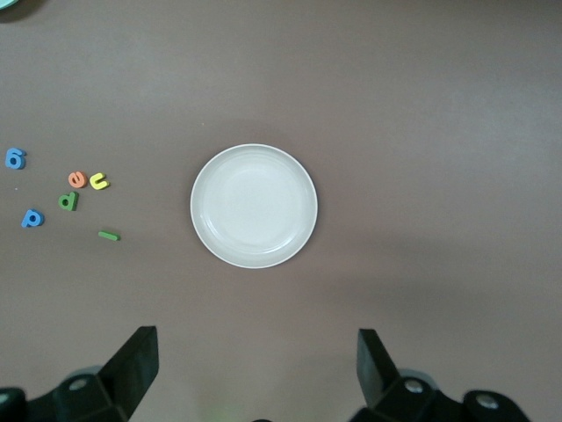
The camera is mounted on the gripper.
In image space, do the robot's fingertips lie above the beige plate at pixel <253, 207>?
no
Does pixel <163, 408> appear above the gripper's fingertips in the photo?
no
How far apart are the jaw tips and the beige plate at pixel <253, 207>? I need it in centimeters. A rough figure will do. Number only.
40
